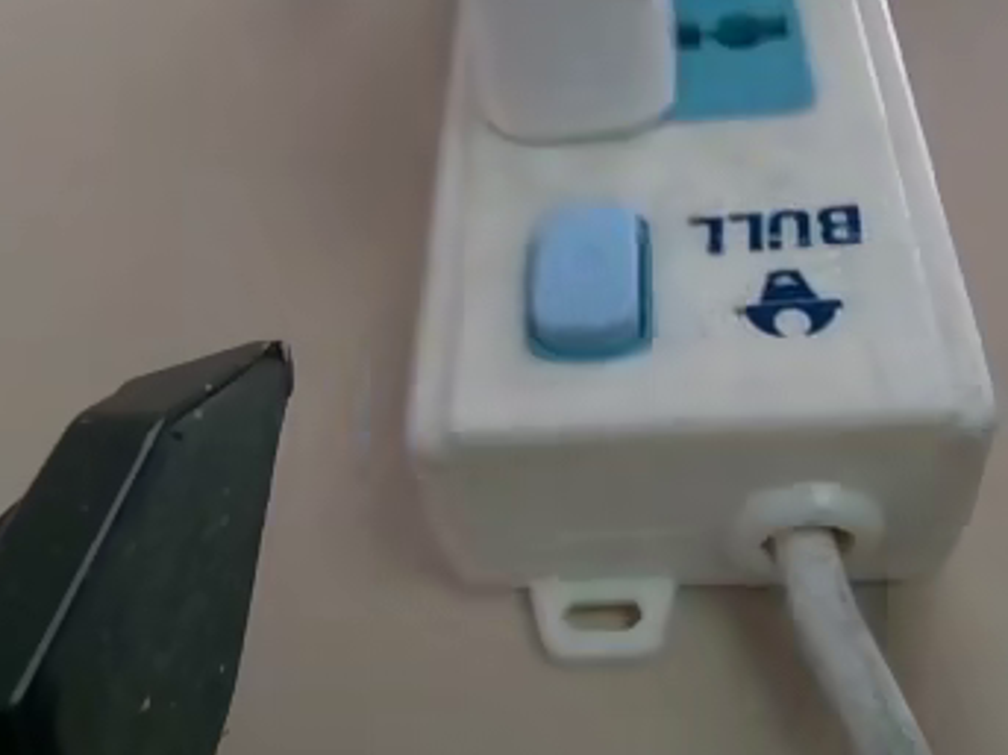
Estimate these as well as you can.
What's the grasp width for the blue switch at (589, 262)? I need it in centimetres. Just the number. -> 1.2
